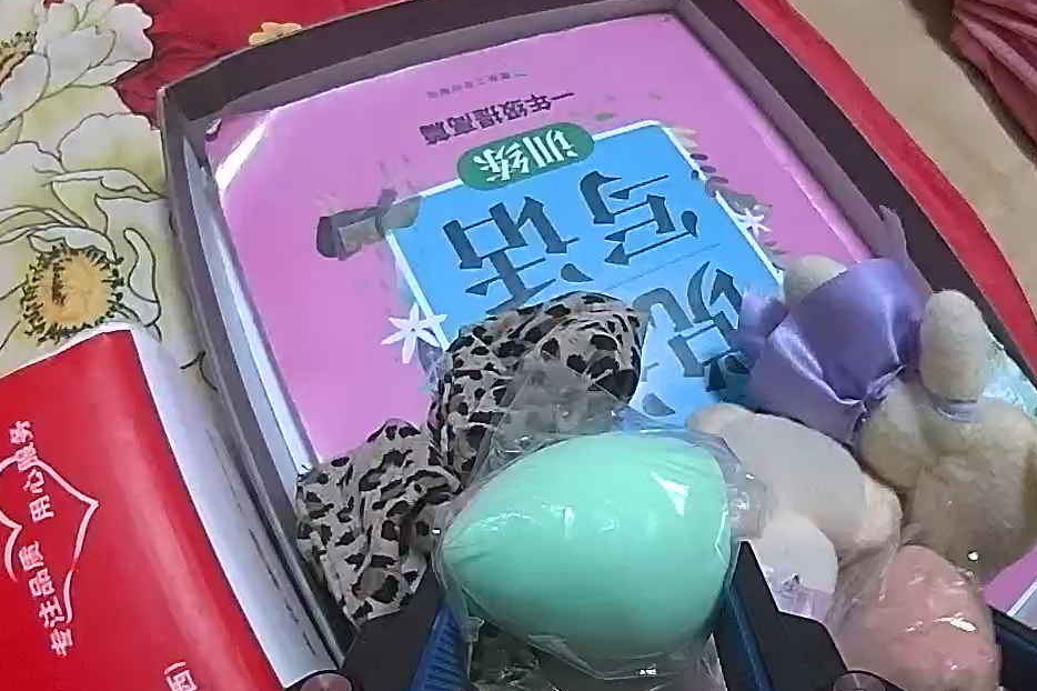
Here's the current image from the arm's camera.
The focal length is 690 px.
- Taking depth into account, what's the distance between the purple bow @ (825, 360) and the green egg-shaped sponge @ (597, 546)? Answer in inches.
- They're about 3.9 in apart.
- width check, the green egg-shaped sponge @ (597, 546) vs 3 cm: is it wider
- yes
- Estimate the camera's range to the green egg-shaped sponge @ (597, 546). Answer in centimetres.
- Estimated at 10.0 cm.
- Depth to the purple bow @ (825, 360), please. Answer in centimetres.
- 17.4 cm.
